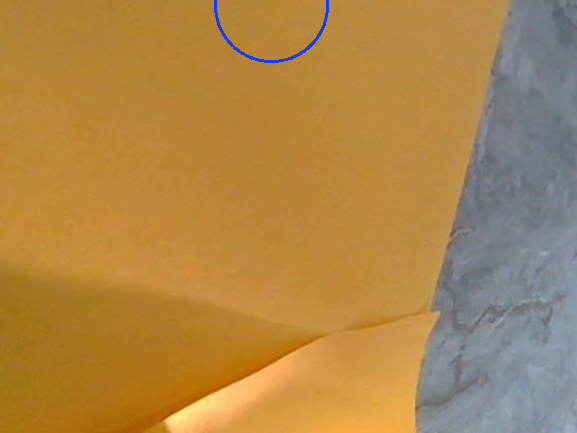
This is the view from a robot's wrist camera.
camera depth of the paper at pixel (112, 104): 67 millimetres
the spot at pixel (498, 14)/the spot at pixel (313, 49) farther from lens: the spot at pixel (498, 14)
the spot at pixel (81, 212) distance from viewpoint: 67 millimetres
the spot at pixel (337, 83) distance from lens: 95 millimetres
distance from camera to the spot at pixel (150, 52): 70 millimetres
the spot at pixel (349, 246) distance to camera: 106 millimetres
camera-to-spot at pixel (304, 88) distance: 90 millimetres
